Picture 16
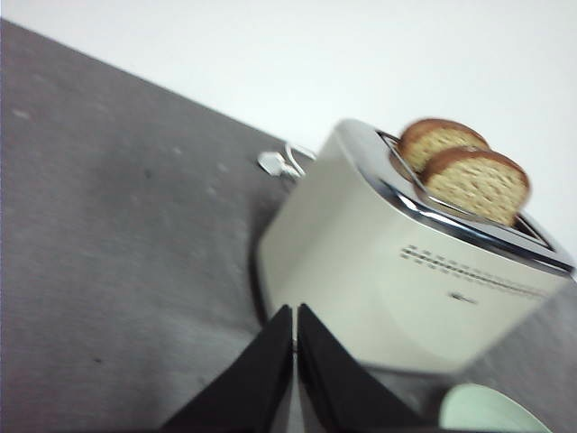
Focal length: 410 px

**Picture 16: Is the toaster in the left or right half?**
right

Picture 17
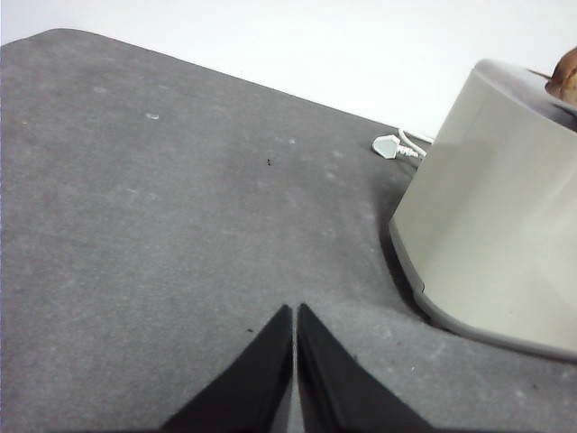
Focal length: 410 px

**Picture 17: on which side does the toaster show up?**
right

